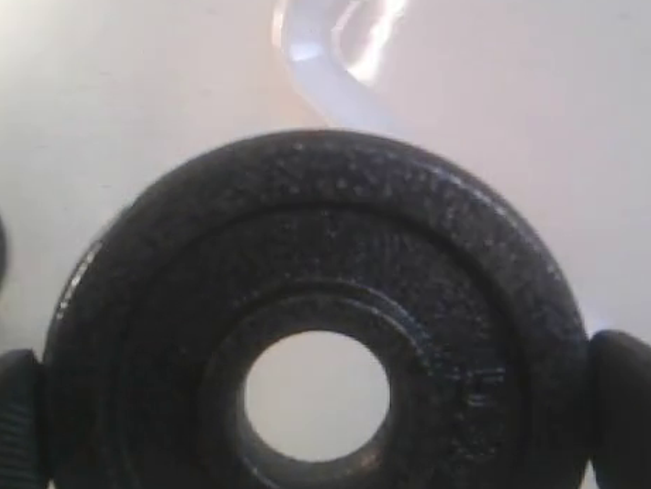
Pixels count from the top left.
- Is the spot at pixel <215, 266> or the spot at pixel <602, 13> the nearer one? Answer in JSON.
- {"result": "spot at pixel <215, 266>"}
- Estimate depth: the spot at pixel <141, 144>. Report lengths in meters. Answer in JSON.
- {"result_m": 0.326}
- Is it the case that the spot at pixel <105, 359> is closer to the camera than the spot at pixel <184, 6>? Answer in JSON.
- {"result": true}
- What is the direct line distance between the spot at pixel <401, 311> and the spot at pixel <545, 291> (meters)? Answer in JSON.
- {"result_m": 0.019}
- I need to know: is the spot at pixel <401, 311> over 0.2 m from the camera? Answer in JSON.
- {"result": false}
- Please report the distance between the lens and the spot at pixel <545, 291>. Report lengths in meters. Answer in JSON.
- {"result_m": 0.094}
